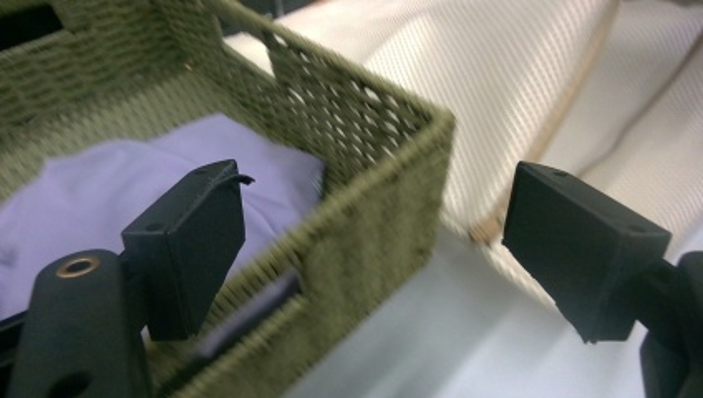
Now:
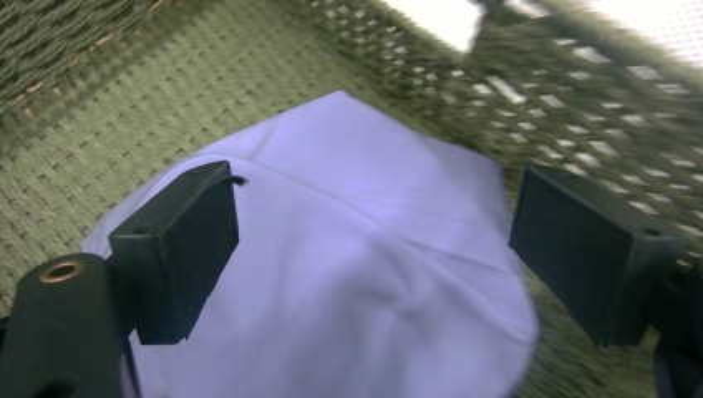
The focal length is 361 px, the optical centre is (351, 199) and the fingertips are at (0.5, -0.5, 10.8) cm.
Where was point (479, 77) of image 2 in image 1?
[285, 91]
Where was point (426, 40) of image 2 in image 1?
[260, 75]
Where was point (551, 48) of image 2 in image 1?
[295, 60]
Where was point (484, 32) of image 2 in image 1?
[271, 58]
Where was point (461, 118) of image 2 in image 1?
[294, 128]
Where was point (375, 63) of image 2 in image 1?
[254, 105]
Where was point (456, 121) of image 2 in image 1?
[292, 130]
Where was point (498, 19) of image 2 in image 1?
[273, 48]
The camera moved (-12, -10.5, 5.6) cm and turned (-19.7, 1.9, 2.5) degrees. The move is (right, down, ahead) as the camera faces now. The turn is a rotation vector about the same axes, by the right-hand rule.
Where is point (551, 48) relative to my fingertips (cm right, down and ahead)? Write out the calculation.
In image 1: (295, 60)
Lens distortion: small
Corrected for the turn = (295, 60) rotated by (19.7, -1.9, -2.5) degrees = (257, -110)
Shift in x = 257 - 551 = -294 px
Pixels from centre = 257 - 351 = -94 px
Depth = (focal length * move right - pixels from centre * move ahead) / shift = (361 * (-12) - (-94) * 5.6) / (-294) = (-4332 - (-526.4)) / (-294) = -3805.6 / (-294) = 12.9 cm
Right of the camera = (x - centre x) * depth / focal length = (551 - 351) * 12.9 / 361 = 7.1 cm
Down from the camera = (y - centre y) * depth / focal length = (48 - 199) * 12.9 / 361 = -5.4 cm
From the fingertips = (right, down, depth) - fingertips = (7.1, -5.4, 12.9) - (0.5, -0.5, 10.8) = (6.6, -4.9, 2.1) cm
Would the fingertips close on that exact spot? no
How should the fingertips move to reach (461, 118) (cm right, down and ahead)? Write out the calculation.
In image 1: (294, 128)
Lens distortion: small
Corrected for the turn = (294, 128) rotated by (19.7, -1.9, -2.5) degrees = (266, -14)
Shift in x = 266 - 461 = -195 px
Pixels from centre = 266 - 351 = -85 px
Depth = (focal length * move right - pixels from centre * move ahead) / shift = (361 * (-12) - (-85) * 5.6) / (-195) = (-4332 - (-476)) / (-195) = -3856 / (-195) = 19.8 cm
Right of the camera = (x - centre x) * depth / focal length = (461 - 351) * 19.8 / 361 = 6.0 cm
Down from the camera = (y - centre y) * depth / focal length = (118 - 199) * 19.8 / 361 = -4.4 cm
From the fingertips = (right, down, depth) - fingertips = (6.0, -4.4, 19.8) - (0.5, -0.5, 10.8) = (5.5, -3.9, 9.0) cm
Would the fingertips close on that exact spot? no
